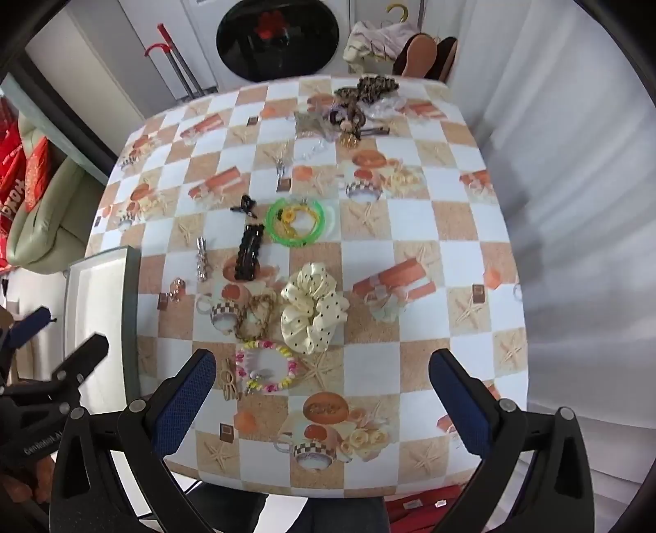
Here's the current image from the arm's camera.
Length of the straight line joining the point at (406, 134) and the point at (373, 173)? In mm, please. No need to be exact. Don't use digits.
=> One hundred sixteen millimetres
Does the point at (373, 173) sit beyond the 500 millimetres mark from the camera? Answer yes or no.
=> No
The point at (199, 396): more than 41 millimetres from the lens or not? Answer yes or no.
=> Yes
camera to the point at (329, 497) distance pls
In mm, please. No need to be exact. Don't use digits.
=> Two hundred thirty-two millimetres
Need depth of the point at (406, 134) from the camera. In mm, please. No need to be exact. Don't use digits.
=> Three hundred sixty-three millimetres
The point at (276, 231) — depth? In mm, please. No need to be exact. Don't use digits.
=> Three hundred twenty-nine millimetres
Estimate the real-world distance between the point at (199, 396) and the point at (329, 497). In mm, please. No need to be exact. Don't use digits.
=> Two hundred seventy-five millimetres
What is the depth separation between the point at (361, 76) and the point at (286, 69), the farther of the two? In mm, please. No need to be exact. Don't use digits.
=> Three hundred seventy millimetres
